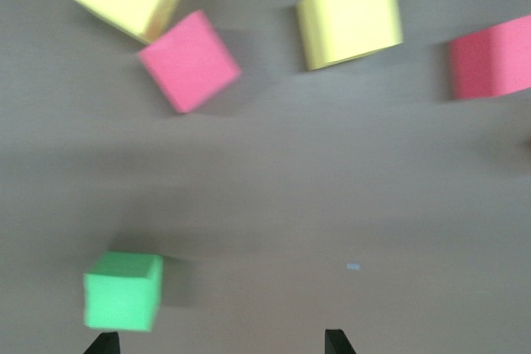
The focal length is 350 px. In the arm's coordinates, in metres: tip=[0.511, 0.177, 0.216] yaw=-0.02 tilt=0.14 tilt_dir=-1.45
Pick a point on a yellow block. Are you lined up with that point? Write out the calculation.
Yellow block: at (344, 26)
Spot straight below the gripper: (229, 213)
Offset right in the image ≈ 0.098 m
Offset up in the image ≈ 0.173 m
Image right, in the arm's axes = (cos(yaw), sin(yaw)) = (cos(-0.02), sin(-0.02)) = (1.000, -0.020)
Image up, in the arm's axes = (-sin(yaw), cos(yaw)) = (0.020, 1.000)
Move = offset right × image right + offset up × image up = 0.098 × (1.000, -0.020) + 0.173 × (0.020, 1.000) = (0.101, 0.171) m
Target = tip + move = (0.511, 0.177) + (0.101, 0.171) = (0.612, 0.348) m
Length of the move = √(0.101² + 0.171²) = 0.199 m
Lined up (within 0.02 m)? 0.199 ≥ 0.02, so no
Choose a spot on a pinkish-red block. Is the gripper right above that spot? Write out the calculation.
Pinkish-red block: at (190, 64)
Spot straight below the gripper: (229, 213)
Offset right in the image ≈ -0.029 m
Offset up in the image ≈ 0.143 m
Image right, in the arm's axes = (cos(yaw), sin(yaw)) = (cos(-0.02), sin(-0.02)) = (1.000, -0.020)
Image up, in the arm's axes = (-sin(yaw), cos(yaw)) = (0.020, 1.000)
Move = offset right × image right + offset up × image up = -0.029 × (1.000, -0.020) + 0.143 × (0.020, 1.000) = (-0.026, 0.144) m
Target = tip + move = (0.511, 0.177) + (-0.026, 0.144) = (0.485, 0.321) m
Length of the move = √((-0.026)² + 0.144²) = 0.146 m
Lined up (within 0.02 m)? 0.146 ≥ 0.02, so no
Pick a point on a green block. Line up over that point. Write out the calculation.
Green block: at (122, 285)
Spot straight below the gripper: (229, 213)
Offset right in the image ≈ -0.102 m
Offset up in the image ≈ -0.053 m
Image right, in the arm's axes = (cos(yaw), sin(yaw)) = (cos(-0.02), sin(-0.02)) = (1.000, -0.020)
Image up, in the arm's axes = (-sin(yaw), cos(yaw)) = (0.020, 1.000)
Move = offset right × image right + offset up × image up = -0.102 × (1.000, -0.020) + (-0.053) × (0.020, 1.000) = (-0.103, -0.051) m
Target = tip + move = (0.511, 0.177) + (-0.103, -0.051) = (0.408, 0.126) m
Length of the move = √((-0.103)² + (-0.051)²) = 0.115 m
Lined up already (within 0.02 m)? 0.115 ≥ 0.02, so no
